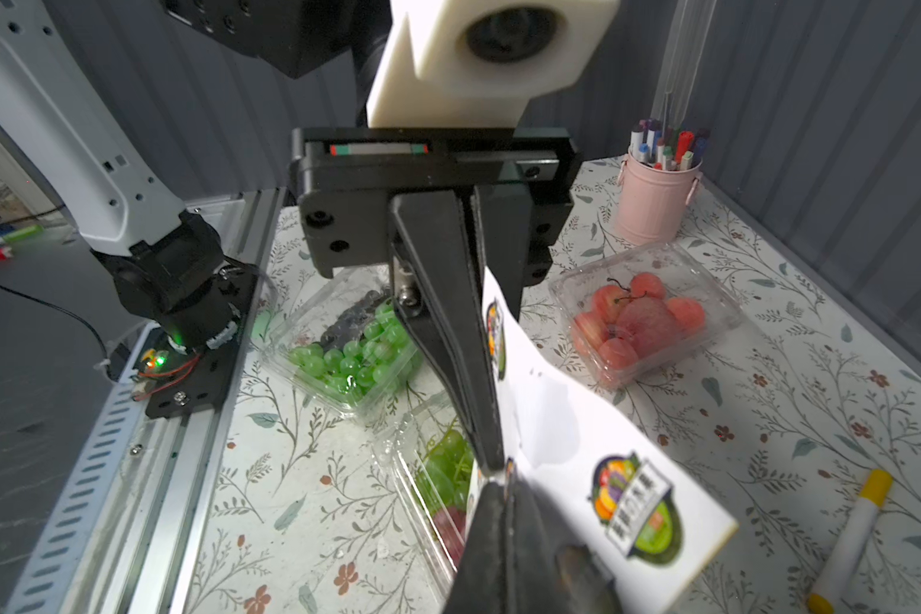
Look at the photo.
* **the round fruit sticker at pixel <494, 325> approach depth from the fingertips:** 3.1 cm.
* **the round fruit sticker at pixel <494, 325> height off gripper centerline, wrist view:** Up by 2.8 cm.
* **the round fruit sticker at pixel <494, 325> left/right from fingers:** Left by 0.5 cm.
